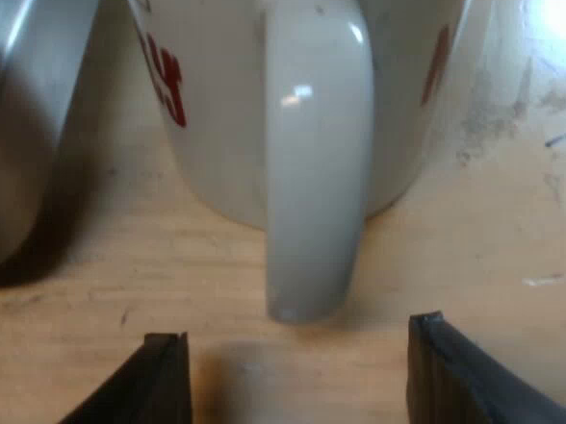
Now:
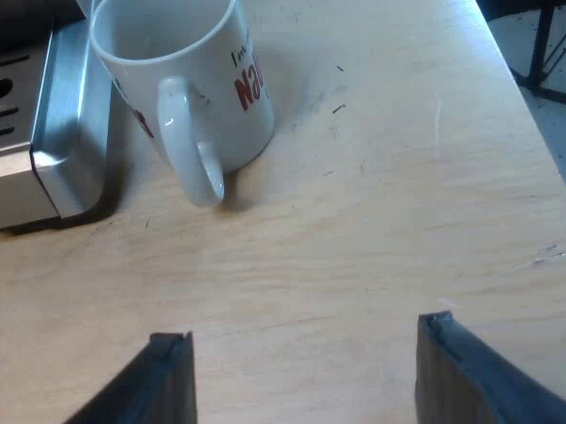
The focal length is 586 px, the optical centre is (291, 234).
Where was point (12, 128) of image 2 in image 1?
out of view
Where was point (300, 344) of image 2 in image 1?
out of view
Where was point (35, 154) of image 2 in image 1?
out of view
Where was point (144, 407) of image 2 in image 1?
on the gripper
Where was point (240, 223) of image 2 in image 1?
[350, 362]
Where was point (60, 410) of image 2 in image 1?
out of view
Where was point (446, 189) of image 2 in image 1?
out of view
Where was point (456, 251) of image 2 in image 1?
out of view
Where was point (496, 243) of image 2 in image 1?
out of view
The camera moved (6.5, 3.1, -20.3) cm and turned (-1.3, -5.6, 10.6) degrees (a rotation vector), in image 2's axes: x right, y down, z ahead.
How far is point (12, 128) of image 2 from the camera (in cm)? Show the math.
In image 1: out of view, so can't triangulate
Estimated depth ≈ 34.5 cm
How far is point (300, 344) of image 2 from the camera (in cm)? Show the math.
In image 1: out of view, so can't triangulate
Estimated depth ≈ 29.8 cm
